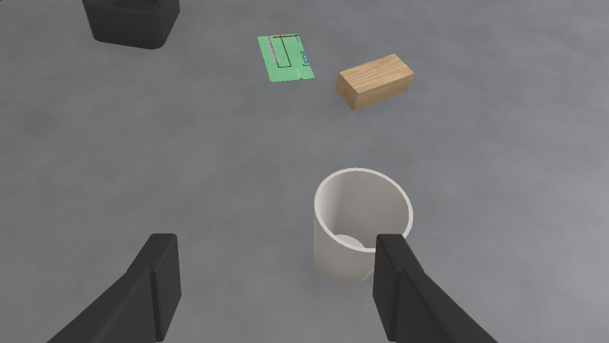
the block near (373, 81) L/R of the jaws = right
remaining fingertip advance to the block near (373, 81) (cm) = 39.8
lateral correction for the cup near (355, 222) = right
